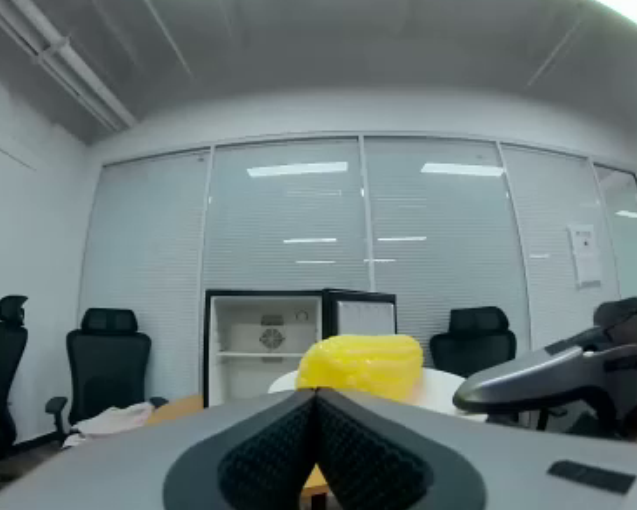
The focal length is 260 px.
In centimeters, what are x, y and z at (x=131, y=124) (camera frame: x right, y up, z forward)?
(-162.4, 115.4, 187.2)

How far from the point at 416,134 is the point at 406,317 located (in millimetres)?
1273

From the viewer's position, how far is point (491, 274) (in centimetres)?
148.2

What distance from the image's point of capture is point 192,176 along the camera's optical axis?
5.658 ft

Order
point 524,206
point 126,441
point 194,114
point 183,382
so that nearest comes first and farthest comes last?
point 126,441, point 183,382, point 524,206, point 194,114

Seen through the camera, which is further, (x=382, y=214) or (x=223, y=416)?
(x=382, y=214)

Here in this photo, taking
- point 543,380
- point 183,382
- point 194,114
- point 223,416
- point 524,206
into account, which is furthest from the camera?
point 194,114

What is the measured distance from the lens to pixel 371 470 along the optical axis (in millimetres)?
69

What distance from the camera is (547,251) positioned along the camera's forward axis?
4.962 ft

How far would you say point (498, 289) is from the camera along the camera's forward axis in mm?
1455

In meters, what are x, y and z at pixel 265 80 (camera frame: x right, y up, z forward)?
(-0.430, 1.433, 1.915)

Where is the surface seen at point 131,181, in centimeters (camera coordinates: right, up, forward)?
(-144.1, 57.5, 174.0)

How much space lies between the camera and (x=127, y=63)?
1800 millimetres

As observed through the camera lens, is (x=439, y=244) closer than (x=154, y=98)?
Yes

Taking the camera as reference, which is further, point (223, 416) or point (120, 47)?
point (120, 47)

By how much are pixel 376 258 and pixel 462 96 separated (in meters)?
1.594

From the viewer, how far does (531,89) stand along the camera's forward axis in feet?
6.062

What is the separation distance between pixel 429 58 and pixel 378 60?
1.548 ft

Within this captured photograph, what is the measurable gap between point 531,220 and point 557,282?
47.8cm

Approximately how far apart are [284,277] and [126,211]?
1315 mm

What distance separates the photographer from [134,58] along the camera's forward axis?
5.823ft

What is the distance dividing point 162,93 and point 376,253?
2.303 metres

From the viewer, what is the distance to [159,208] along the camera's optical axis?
1.670 metres
